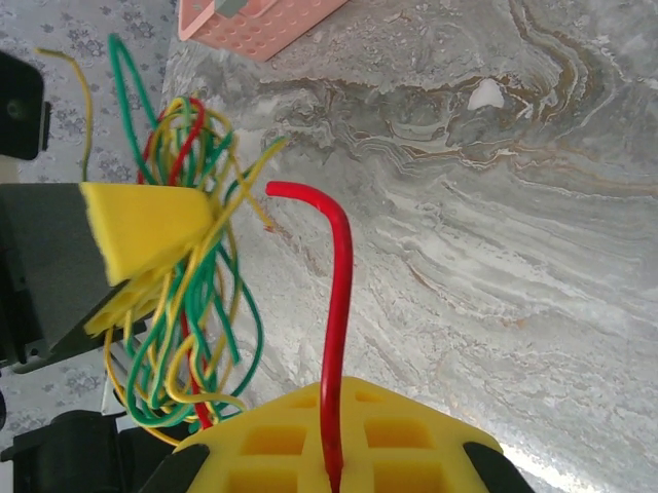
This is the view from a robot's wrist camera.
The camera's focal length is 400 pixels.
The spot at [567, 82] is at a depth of 20 centimeters.
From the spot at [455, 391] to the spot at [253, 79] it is 35 centimeters.
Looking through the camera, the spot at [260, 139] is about 39 centimeters away.
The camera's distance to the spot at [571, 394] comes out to 18 centimeters.
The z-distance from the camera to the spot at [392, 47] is 28 centimeters.
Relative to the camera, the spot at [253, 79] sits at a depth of 41 centimeters.
